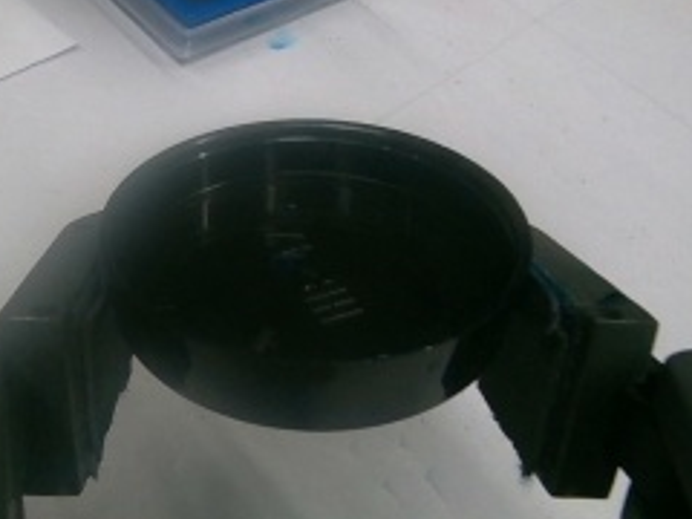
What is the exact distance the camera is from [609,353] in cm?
7.5

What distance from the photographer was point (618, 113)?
26.2 cm

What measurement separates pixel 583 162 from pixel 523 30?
0.075 metres

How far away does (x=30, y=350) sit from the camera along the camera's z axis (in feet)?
0.212

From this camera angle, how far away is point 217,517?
0.418 ft

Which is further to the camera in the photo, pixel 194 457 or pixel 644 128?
pixel 644 128

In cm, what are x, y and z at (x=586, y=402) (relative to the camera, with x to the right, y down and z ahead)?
(2.7, 1.6, 7.7)

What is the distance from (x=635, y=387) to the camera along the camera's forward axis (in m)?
0.077

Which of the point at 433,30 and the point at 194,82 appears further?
the point at 433,30

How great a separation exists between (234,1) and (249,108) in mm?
38

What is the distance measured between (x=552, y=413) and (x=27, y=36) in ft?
0.601

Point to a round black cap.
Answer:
(312, 278)

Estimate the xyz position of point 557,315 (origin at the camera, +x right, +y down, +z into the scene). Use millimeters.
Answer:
(24, 7, 79)

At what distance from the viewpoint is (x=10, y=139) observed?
15.9cm

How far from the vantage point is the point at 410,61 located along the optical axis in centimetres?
23.8

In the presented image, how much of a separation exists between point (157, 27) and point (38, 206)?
0.078 meters

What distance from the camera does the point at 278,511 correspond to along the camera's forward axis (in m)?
0.132

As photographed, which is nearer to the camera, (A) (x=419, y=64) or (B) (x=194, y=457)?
(B) (x=194, y=457)
